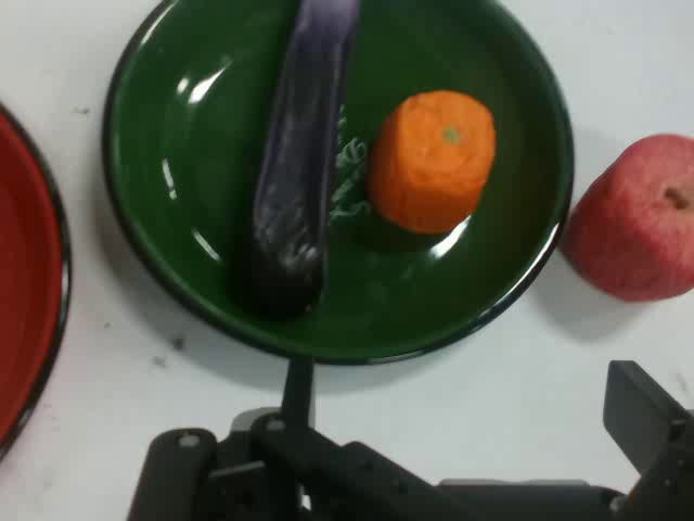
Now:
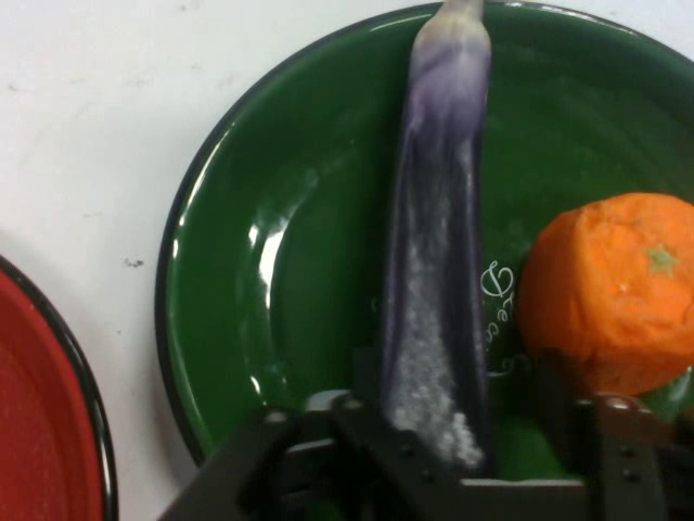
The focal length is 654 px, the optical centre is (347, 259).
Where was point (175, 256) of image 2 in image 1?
[117, 106]
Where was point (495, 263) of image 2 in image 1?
[355, 139]
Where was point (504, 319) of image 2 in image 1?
[357, 177]
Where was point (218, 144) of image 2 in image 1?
[157, 22]
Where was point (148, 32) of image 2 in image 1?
out of view
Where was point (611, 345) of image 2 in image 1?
[412, 187]
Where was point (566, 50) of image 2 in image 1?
out of view
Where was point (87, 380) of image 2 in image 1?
[52, 182]
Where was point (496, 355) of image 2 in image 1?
[348, 201]
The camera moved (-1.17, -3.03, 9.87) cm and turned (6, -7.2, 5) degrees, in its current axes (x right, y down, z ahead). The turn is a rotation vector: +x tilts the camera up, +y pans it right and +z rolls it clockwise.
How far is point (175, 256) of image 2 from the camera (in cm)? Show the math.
Same point in image 1: (117, 106)
Lens distortion: small
With the camera's turn undone = (117, 106) rotated by (-6, 7.2, -5) degrees = (200, 197)
Parallax in y = 197 - 256 = -59 px
Pixels from centre = 197 - 259 = -62 px
Depth = (focal length * move down - pixels from centre * move ahead) / parallax = (654 * (-3.03) - (-62) * 9.87) / (-59) = (-1981.62 - (-611.94)) / (-59) = -1369.68 / (-59) = 23.2 cm
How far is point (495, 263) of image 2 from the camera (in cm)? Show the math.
Same point in image 1: (355, 139)
Lens distortion: small
With the camera's turn undone = (355, 139) rotated by (-6, 7.2, -5) degrees = (430, 204)
Parallax in x = 430 - 495 = -65 px
Pixels from centre = 430 - 347 = 83 px
Depth = (focal length * move right - pixels from centre * move ahead) / parallax = (654 * (-1.17) - 83 * 9.87) / (-65) = (-765.18 - 819.21) / (-65) = -1584.39 / (-65) = 24.4 cm
